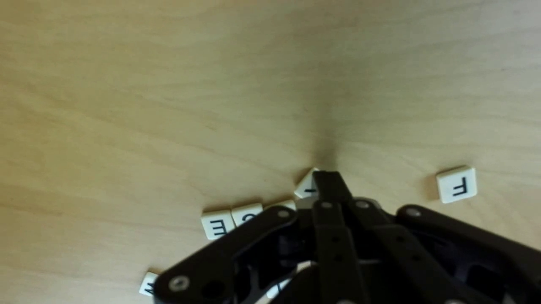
- Report the point-to-point distance between the surface at (111, 153) and the letter tile located at (307, 188). I need it in mm. A rough figure will do. Just the number.
= 110
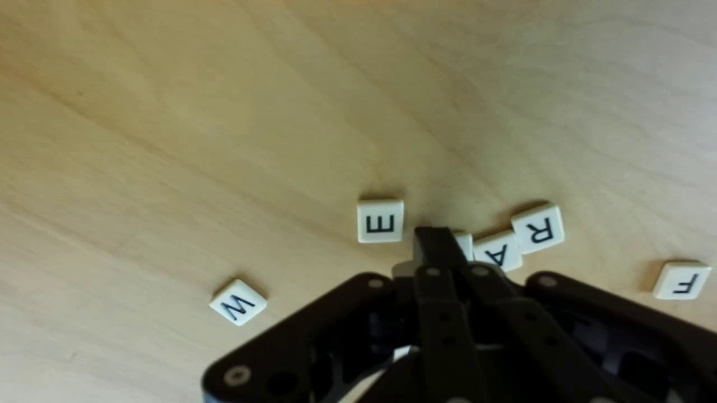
- Report the point-to-point distance between the surface at (504, 292) and the surface at (371, 182). I need it in mm. A rough figure will do. Just the number.
= 67
